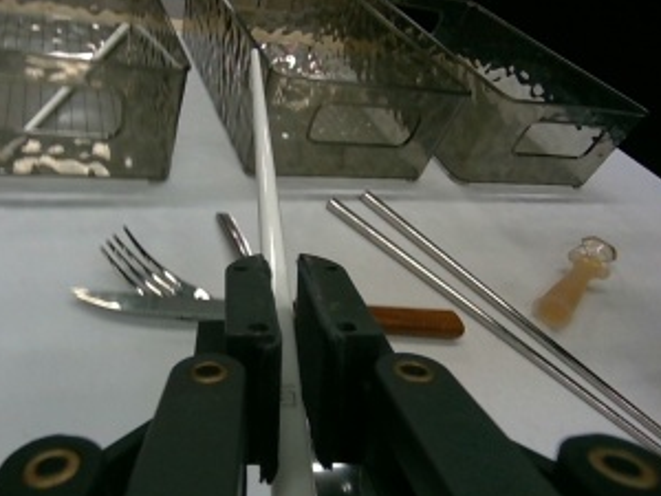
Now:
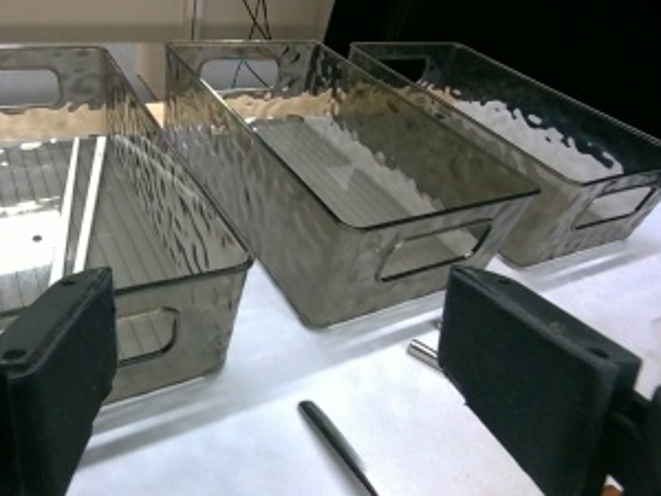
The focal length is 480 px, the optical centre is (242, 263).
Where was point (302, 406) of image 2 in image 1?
[220, 215]
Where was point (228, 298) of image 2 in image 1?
[165, 99]
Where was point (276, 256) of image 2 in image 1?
[235, 118]
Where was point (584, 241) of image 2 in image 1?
[530, 174]
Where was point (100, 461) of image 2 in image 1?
[49, 207]
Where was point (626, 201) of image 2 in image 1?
[574, 142]
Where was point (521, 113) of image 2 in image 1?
[514, 70]
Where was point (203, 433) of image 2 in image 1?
[135, 211]
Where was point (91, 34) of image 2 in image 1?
out of view
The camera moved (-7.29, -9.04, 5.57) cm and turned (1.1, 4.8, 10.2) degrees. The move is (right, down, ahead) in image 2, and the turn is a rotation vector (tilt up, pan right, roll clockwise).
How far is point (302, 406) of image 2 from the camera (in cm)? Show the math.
In image 1: (220, 215)
Lens distortion: small
Without the rotation = (220, 215) rotated by (-1.1, -4.8, -10.2) degrees = (172, 232)
Parallax in y = 232 - 406 = -174 px
Pixels from centre = 232 - 263 = -31 px
Depth = (focal length × move down - pixels from centre × move ahead) / parallax = (480 × (-9.04) - (-31) × 5.57) / (-174) = (-4339.2 - (-172.67)) / (-174) = -4166.53 / (-174) = 23.9 cm
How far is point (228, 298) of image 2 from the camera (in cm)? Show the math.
In image 1: (165, 99)
Lens distortion: small
Without the rotation = (165, 99) rotated by (-1.1, -4.8, -10.2) degrees = (96, 126)
Parallax in y = 126 - 298 = -172 px
Pixels from centre = 126 - 263 = -137 px
Depth = (focal length × move down - pixels from centre × move ahead) / parallax = (480 × (-9.04) - (-137) × 5.57) / (-172) = (-4339.2 - (-763.09)) / (-172) = -3576.11 / (-172) = 20.8 cm
